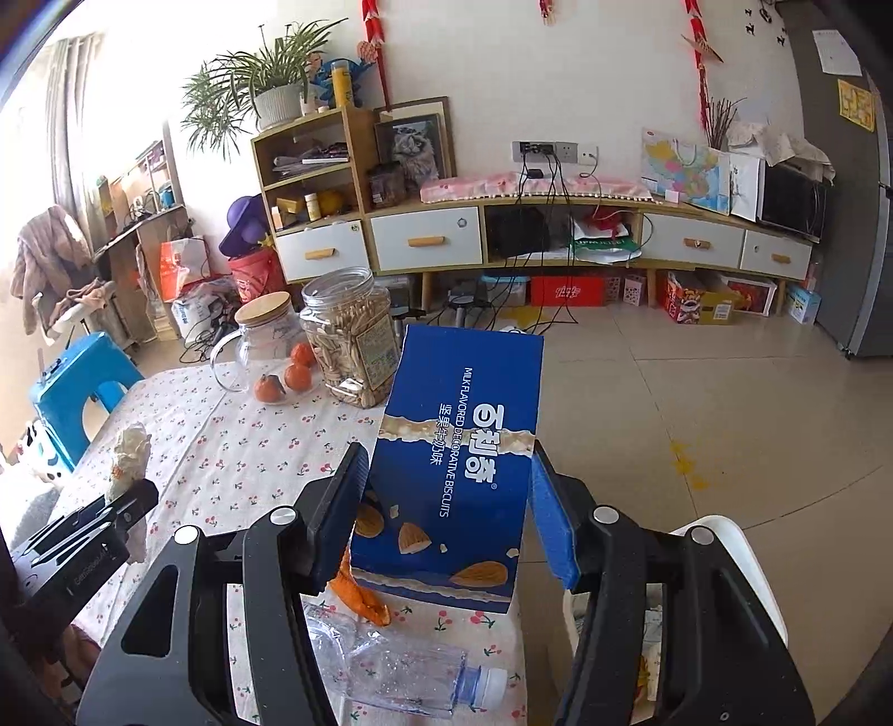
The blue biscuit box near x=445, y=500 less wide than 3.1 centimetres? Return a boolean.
false

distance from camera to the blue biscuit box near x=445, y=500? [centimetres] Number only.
10.5

